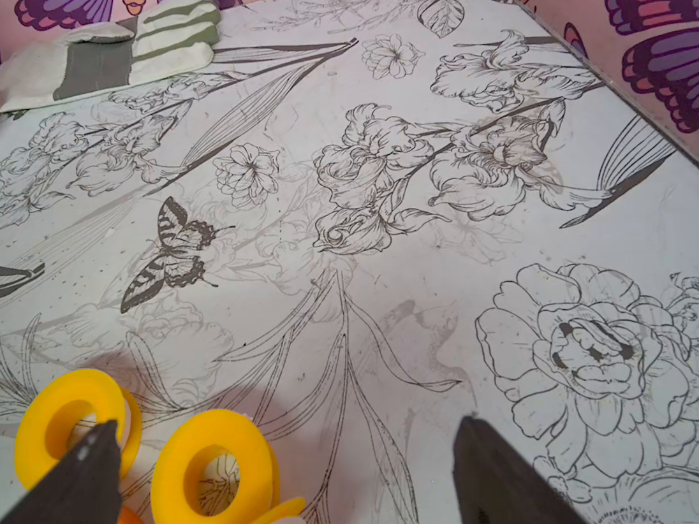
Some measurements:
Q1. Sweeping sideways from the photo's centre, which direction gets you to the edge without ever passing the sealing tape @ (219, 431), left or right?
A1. right

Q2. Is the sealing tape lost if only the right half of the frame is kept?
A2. yes

